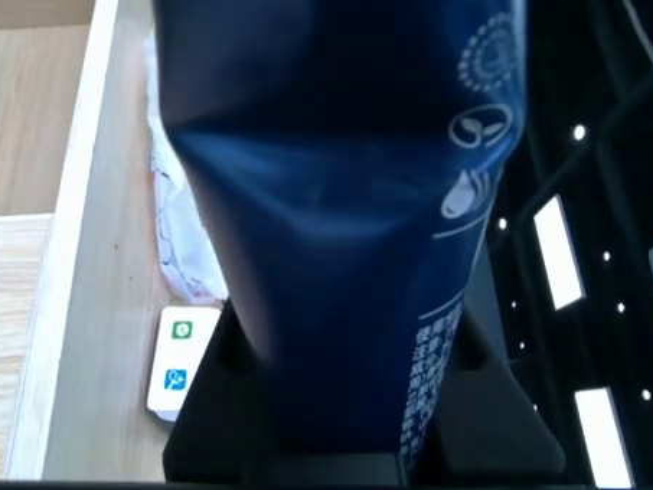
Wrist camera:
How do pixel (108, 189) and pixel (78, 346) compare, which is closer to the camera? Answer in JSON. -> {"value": "pixel (78, 346)"}
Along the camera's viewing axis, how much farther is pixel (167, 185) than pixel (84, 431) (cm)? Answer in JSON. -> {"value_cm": 11.7}
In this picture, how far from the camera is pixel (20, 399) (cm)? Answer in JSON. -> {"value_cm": 24.0}
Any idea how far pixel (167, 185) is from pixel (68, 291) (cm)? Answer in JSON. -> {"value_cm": 14.7}
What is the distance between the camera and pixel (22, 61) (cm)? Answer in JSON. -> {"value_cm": 100.1}
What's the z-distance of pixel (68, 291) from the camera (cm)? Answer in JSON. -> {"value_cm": 28.3}
